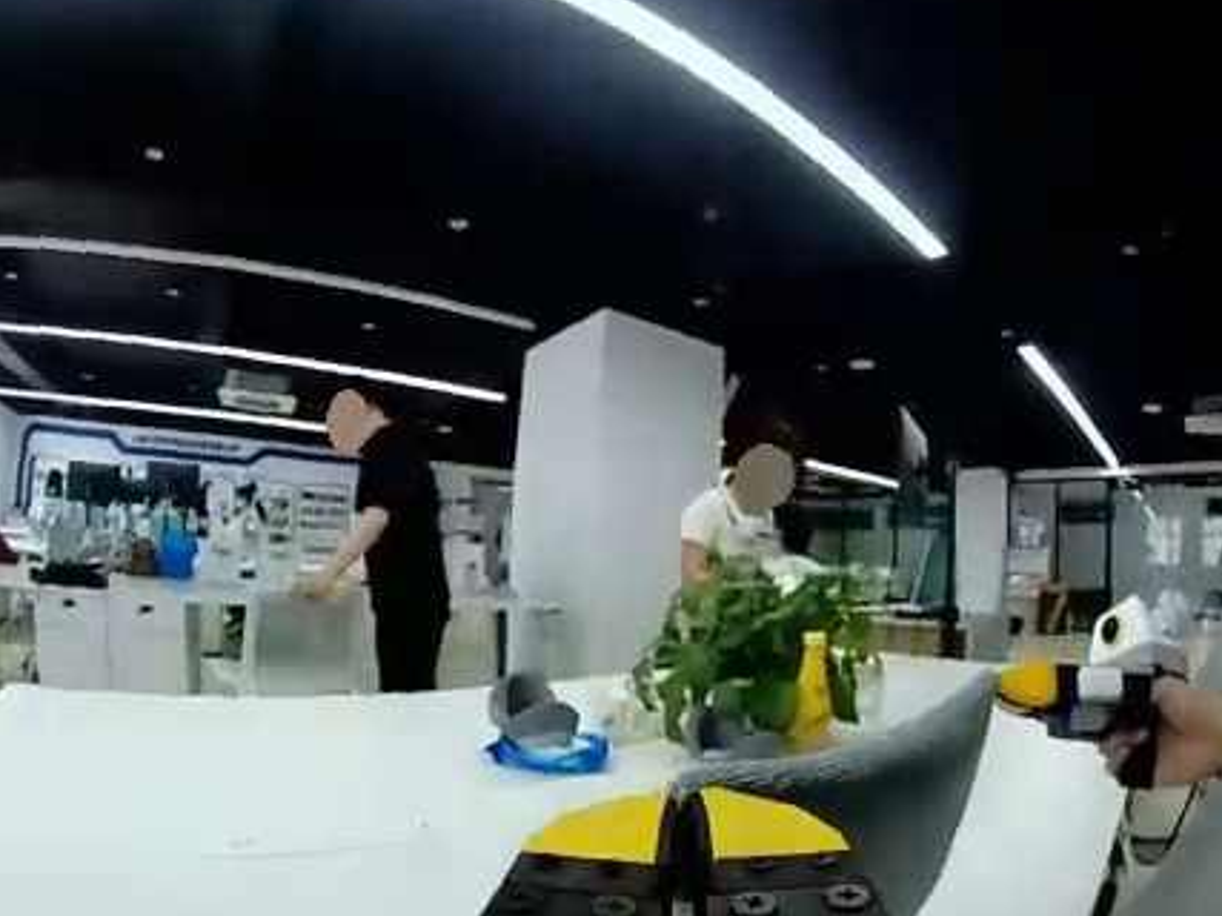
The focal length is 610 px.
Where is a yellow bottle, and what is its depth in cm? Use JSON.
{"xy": [814, 679], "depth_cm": 82.4}
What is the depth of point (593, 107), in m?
2.152
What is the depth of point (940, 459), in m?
2.259
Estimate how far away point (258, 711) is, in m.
0.793
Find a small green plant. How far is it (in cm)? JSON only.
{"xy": [722, 651], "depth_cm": 86.5}
